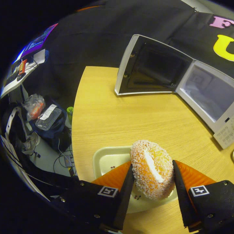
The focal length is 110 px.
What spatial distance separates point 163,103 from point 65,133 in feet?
2.594

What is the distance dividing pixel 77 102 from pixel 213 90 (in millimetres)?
497

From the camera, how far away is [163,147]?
0.732 feet

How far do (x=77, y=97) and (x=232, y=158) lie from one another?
0.615 metres

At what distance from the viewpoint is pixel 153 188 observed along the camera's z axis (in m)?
0.082

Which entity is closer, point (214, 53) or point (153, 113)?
point (153, 113)

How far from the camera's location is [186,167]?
0.092m

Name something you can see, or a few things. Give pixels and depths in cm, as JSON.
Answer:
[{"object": "sugar-crusted doughnut", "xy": [153, 168], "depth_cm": 9.9}, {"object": "pale tray", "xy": [106, 159], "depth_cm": 19.4}]

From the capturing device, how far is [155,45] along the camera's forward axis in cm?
22.9

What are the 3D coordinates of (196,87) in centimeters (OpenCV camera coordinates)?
(34.7, -16.0, 34.9)

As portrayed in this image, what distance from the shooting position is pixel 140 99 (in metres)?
0.364

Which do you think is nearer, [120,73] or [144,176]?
[144,176]

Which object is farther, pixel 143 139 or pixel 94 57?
pixel 94 57

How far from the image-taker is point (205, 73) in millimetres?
280

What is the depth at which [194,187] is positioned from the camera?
0.167ft

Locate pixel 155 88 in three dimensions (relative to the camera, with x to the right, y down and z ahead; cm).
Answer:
(15.0, -13.5, 38.3)

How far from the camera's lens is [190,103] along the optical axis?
369mm

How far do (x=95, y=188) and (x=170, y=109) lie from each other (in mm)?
368
